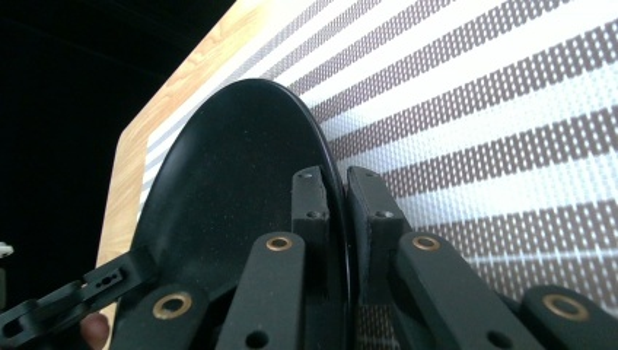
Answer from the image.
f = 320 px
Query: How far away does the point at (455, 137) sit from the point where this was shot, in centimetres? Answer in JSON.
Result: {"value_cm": 10.6}
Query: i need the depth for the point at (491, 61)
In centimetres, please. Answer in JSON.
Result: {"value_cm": 10.2}
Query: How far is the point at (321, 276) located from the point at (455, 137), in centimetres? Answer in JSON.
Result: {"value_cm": 6.6}
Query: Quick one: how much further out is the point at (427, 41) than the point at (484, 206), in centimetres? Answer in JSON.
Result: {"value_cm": 2.5}
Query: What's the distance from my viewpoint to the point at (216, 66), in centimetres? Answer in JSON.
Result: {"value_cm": 26.7}
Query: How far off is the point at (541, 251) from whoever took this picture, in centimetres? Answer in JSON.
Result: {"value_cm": 8.4}
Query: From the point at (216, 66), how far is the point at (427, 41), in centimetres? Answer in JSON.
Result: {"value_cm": 19.5}
